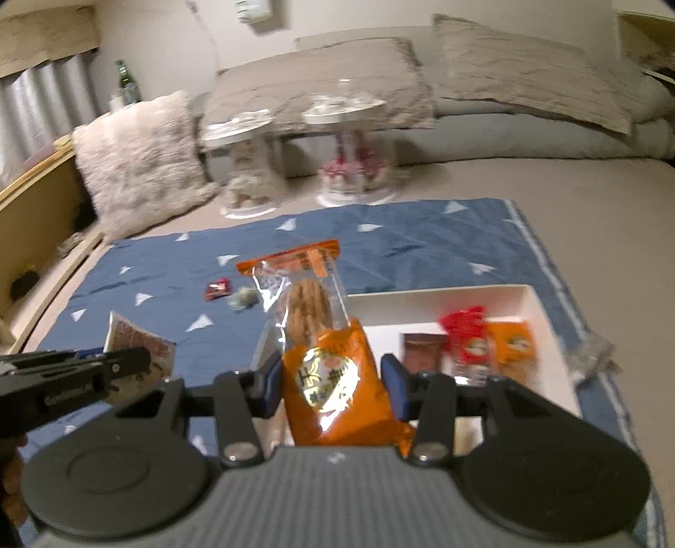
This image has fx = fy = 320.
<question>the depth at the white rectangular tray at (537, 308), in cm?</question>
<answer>32.0 centimeters.</answer>
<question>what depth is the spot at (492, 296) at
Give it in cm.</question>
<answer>36.2 centimeters.</answer>
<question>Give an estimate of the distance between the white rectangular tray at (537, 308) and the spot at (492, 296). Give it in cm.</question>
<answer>6.1 centimeters.</answer>
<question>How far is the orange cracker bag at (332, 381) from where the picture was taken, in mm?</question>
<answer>118 millimeters.</answer>
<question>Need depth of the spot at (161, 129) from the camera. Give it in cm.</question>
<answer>71.9 centimeters.</answer>
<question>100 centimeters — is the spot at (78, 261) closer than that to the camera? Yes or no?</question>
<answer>Yes.</answer>
